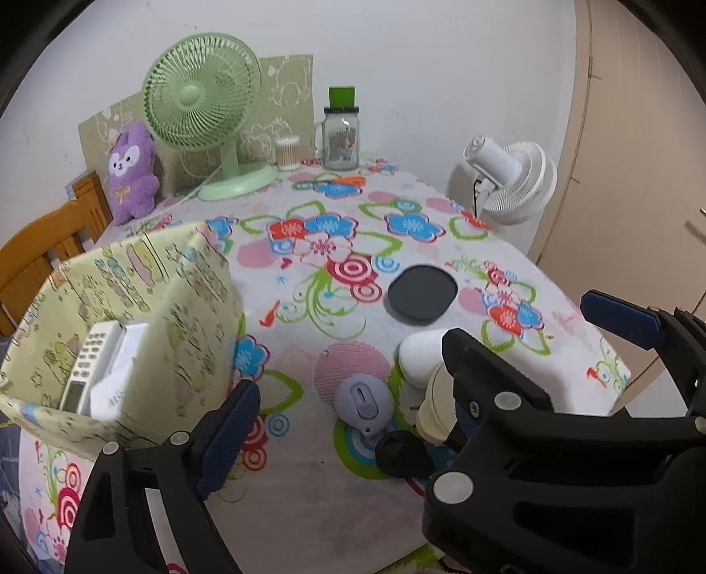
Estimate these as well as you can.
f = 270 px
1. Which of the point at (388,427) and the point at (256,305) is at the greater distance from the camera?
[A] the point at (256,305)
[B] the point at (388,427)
[A]
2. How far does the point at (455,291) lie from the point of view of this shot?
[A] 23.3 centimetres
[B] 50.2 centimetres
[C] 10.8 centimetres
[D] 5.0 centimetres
[A]
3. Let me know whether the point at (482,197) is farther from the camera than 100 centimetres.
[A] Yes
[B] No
[B]
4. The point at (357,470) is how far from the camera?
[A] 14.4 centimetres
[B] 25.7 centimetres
[A]
